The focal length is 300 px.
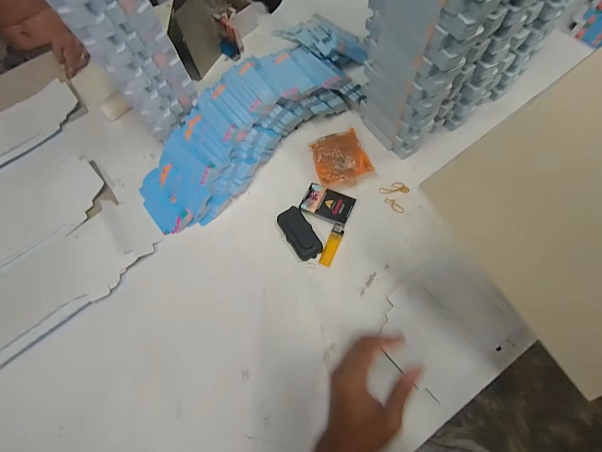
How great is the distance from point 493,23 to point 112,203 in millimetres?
718

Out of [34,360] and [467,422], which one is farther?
[467,422]

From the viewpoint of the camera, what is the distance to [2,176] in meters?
0.661

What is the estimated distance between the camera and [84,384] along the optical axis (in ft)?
1.622

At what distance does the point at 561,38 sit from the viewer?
750 millimetres

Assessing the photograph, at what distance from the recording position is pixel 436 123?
25.00 inches

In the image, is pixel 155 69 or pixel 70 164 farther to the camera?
pixel 70 164

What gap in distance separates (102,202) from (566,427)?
1.449 metres

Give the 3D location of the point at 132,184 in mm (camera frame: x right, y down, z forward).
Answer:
(-362, -88, 644)

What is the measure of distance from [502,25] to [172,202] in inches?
24.28

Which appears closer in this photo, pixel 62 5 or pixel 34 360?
pixel 62 5

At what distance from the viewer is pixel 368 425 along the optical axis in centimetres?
29.7

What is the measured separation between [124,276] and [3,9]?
78.8 centimetres

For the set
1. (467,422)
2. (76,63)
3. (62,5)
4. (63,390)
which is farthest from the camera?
(467,422)

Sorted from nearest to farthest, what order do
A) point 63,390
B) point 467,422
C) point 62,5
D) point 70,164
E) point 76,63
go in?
point 62,5, point 63,390, point 70,164, point 76,63, point 467,422

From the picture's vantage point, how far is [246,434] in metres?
0.456

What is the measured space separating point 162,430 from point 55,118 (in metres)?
0.727

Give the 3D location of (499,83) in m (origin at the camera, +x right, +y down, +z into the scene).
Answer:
(0.414, -0.296, 0.632)

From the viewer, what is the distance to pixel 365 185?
606 millimetres

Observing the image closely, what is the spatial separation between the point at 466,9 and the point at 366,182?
0.306 metres

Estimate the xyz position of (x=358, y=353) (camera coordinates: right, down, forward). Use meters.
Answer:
(0.065, 0.144, 0.332)

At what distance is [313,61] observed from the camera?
2.079 ft

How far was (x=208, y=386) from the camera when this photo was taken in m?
0.480
